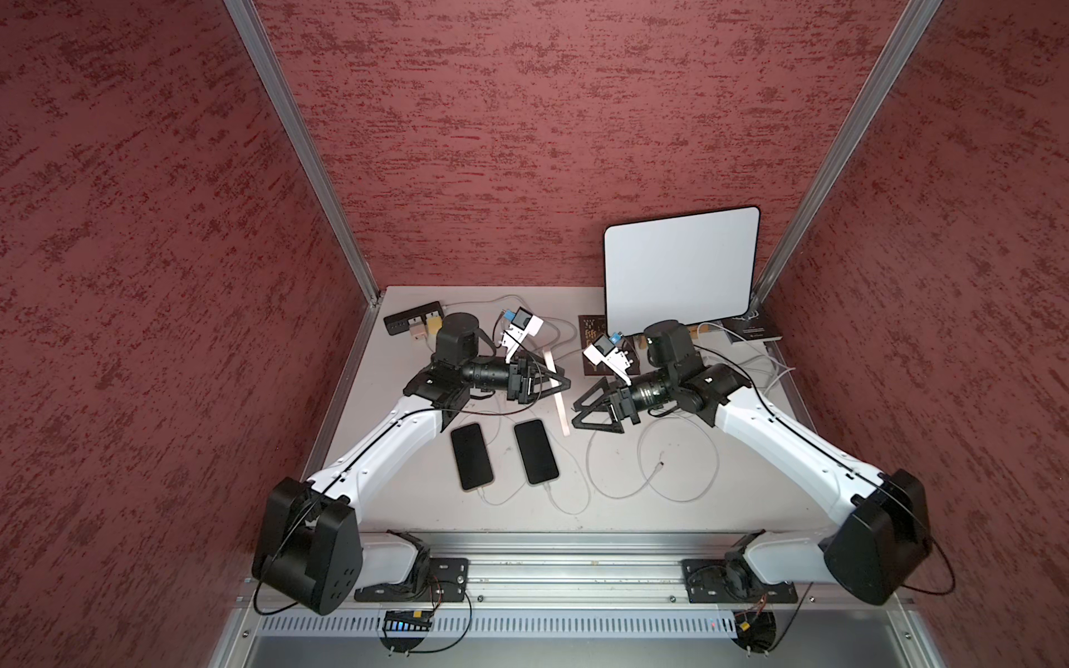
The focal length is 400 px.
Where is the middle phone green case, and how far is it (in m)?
(535, 446), 0.915 m
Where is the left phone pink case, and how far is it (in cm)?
(469, 445), 92.8 cm
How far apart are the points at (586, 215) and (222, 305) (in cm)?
79.8
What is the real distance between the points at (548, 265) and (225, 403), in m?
0.813
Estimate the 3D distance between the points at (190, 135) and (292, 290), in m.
0.333
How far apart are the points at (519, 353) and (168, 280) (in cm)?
53.5
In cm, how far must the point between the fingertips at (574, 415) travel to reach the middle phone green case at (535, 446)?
27.2
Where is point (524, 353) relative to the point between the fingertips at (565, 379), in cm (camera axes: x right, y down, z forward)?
-7.3, -4.4, 2.0
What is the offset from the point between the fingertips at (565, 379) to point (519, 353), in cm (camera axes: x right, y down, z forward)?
-8.1, -4.4, 0.7
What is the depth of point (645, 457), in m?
0.916
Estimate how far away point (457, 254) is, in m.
1.159
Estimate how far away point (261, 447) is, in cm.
79.2
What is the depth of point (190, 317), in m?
0.630
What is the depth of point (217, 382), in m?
0.685
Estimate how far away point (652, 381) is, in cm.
64.6
